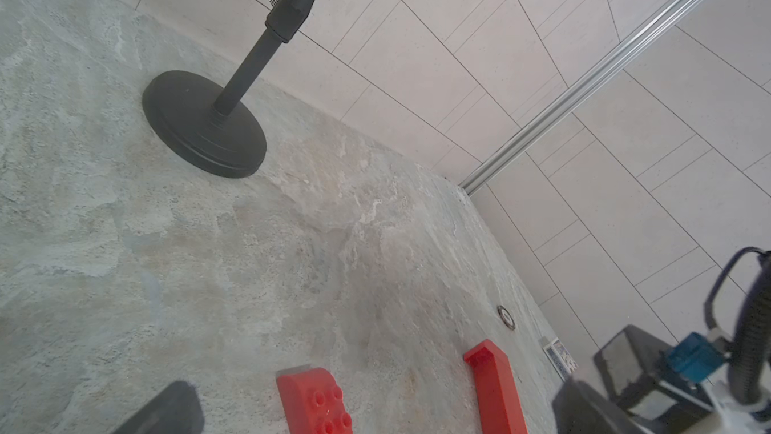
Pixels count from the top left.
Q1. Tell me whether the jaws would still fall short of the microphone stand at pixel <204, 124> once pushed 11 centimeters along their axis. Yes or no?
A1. Yes.

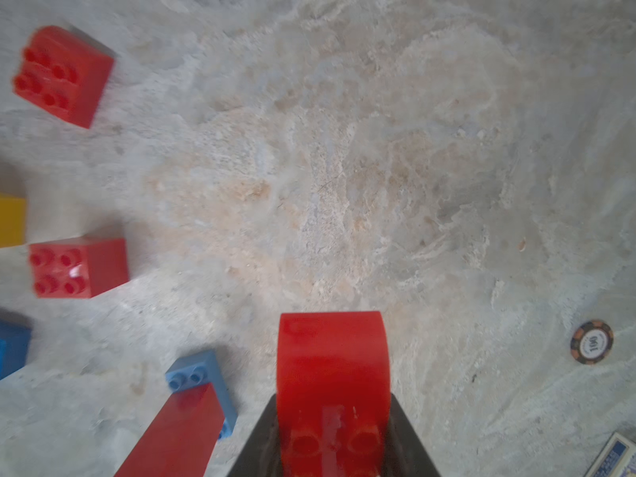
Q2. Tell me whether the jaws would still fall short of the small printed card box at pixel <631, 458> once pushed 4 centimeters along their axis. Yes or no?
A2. Yes.

